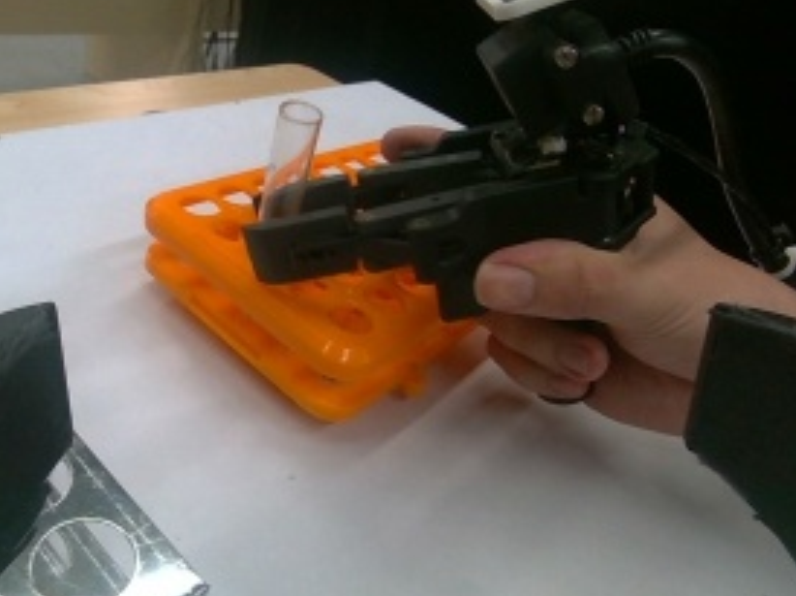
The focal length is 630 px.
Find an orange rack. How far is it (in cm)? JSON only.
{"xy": [344, 335], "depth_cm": 22.9}
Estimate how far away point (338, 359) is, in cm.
22.4
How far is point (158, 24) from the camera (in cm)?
174.4
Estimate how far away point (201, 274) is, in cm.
26.0
